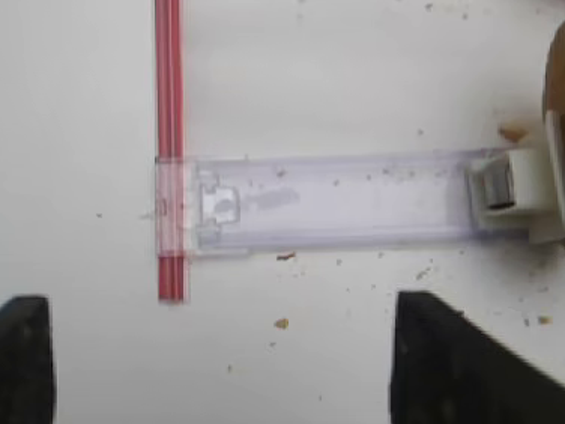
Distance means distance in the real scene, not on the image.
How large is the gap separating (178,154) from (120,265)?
4.9 centimetres

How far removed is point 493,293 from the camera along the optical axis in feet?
0.95

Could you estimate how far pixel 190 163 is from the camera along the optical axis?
0.29 meters

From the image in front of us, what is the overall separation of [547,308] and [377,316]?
0.205ft

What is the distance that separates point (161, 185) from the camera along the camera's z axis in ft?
0.94

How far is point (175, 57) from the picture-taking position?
29.3cm

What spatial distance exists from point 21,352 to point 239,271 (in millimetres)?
186

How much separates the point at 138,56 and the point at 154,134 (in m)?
0.03

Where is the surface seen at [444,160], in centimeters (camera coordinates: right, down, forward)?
(6.2, -2.0, 29.2)

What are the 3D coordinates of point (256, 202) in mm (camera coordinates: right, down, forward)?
(-10, -4, 288)

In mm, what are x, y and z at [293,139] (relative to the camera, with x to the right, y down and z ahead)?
(4, -29, 292)

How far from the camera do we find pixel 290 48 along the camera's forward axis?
29.6 centimetres

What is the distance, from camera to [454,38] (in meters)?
0.30

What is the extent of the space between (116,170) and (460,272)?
0.456ft

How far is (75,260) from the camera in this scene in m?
0.28

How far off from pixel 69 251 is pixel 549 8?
21.3 cm

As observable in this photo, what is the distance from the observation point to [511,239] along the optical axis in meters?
0.29

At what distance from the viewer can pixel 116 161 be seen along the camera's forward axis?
289mm
